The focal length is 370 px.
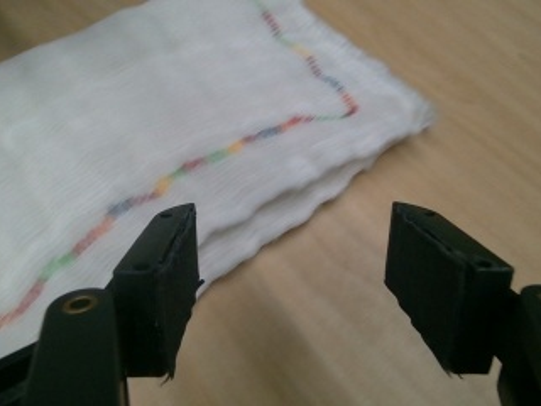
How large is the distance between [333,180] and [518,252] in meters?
0.09

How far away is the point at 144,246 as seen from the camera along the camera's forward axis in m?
0.07

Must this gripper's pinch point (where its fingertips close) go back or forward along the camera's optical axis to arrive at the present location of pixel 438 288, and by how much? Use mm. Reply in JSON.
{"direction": "back", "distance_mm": 37}

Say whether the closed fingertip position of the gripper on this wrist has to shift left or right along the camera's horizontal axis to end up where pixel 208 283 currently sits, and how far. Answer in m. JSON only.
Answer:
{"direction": "left", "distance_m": 0.030}

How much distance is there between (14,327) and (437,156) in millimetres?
198

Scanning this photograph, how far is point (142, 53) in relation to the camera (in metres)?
0.18

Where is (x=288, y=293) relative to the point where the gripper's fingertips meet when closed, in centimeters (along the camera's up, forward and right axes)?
(-3.0, 3.4, 0.1)

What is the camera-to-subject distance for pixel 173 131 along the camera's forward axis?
0.17 metres

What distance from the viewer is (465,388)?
138 millimetres

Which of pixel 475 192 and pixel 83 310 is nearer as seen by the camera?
pixel 83 310

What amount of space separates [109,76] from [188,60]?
39 millimetres

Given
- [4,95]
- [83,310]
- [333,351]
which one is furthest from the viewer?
[4,95]

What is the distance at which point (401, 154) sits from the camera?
186 millimetres

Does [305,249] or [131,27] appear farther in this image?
[131,27]

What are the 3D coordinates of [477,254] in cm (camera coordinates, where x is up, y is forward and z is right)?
(-1.0, 7.1, 3.9)

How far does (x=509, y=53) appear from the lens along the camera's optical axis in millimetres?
233

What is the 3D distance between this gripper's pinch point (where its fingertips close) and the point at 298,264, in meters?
0.04

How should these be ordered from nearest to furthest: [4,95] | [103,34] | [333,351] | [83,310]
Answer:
1. [83,310]
2. [333,351]
3. [4,95]
4. [103,34]

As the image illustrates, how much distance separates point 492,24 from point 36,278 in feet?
0.98

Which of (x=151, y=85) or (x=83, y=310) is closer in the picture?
(x=83, y=310)

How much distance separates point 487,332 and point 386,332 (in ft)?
0.26

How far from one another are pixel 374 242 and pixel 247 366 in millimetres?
74

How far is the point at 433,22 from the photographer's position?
23.8cm

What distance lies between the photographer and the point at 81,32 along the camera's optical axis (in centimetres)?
18.4

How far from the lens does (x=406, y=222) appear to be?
8.7 cm

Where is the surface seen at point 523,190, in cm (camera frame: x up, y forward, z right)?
(0.6, 18.4, 12.5)

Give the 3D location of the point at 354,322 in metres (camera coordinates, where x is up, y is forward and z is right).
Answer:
(-0.047, 0.145, 0.033)
